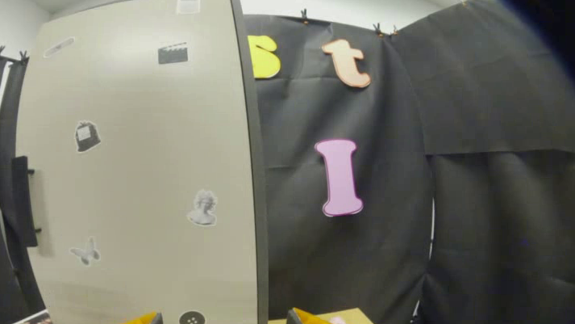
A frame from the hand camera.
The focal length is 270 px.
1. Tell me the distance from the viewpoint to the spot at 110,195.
About 9.6 inches.
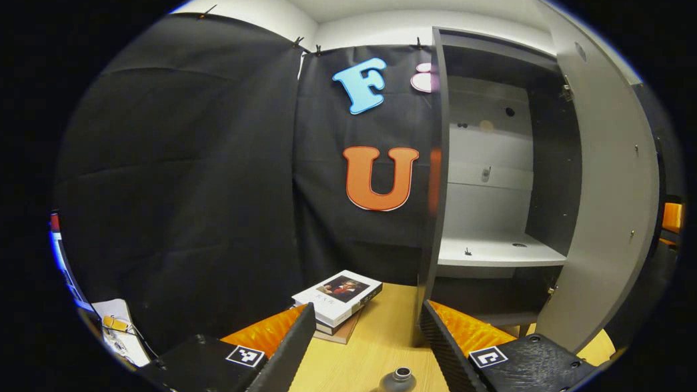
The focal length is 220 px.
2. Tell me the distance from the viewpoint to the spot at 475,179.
About 22.2 inches.
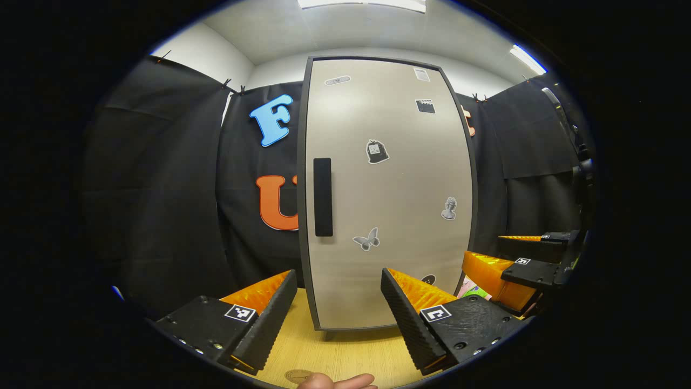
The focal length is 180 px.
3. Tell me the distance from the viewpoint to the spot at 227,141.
About 29.4 inches.
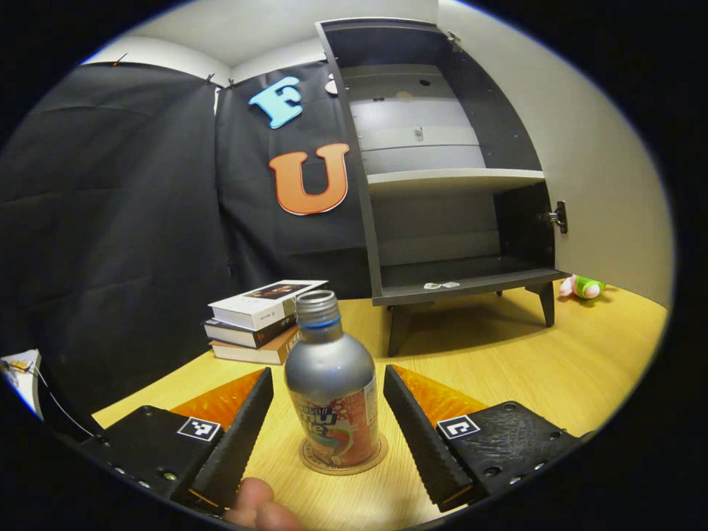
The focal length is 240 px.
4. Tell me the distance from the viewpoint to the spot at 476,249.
About 22.0 inches.
